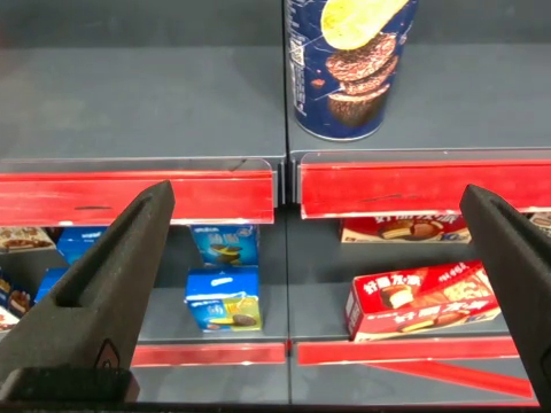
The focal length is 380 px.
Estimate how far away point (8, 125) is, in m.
0.28
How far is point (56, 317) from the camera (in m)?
0.07
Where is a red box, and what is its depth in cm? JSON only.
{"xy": [405, 302], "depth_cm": 47.3}
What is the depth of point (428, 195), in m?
0.26
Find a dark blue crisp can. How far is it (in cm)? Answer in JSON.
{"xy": [347, 33], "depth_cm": 20.1}
